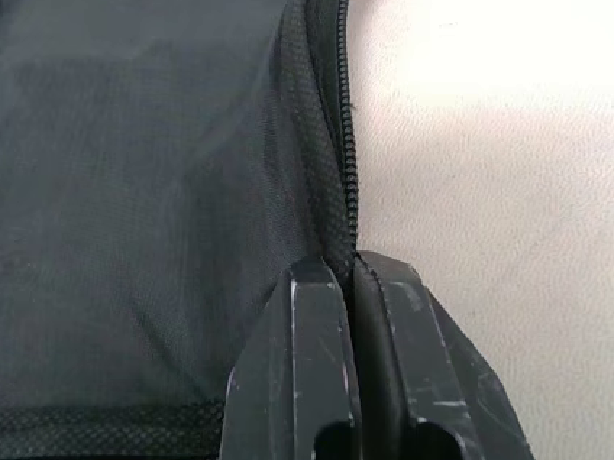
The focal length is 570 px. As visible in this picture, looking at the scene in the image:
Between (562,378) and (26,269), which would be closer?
(562,378)

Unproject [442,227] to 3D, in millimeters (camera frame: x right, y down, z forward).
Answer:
(26, 0, 112)

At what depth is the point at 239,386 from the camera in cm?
6.6

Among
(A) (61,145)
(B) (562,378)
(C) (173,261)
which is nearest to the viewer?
(B) (562,378)

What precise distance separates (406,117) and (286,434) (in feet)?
0.272

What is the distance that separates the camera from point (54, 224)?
5.15 inches

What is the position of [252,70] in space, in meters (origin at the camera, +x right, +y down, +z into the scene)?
(-0.013, -0.037, 0.133)

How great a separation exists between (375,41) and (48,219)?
0.088 metres

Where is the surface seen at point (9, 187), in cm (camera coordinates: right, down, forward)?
(-7.5, -1.1, 14.1)

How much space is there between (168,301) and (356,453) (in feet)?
0.188

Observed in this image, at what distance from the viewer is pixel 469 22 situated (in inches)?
5.17

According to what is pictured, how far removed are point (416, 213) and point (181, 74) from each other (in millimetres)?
70

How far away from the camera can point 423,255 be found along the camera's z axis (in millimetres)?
111

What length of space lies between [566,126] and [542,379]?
51 mm

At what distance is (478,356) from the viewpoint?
0.234ft

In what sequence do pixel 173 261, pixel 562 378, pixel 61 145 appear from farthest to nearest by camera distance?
pixel 61 145 > pixel 173 261 > pixel 562 378

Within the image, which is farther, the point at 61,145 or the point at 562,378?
the point at 61,145

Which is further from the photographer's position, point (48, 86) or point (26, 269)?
point (48, 86)

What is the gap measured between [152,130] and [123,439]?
0.237ft

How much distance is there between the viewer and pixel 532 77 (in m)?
0.121

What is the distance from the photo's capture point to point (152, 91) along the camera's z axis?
0.143 m

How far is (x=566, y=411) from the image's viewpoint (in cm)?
9.1

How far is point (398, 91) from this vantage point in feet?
0.421
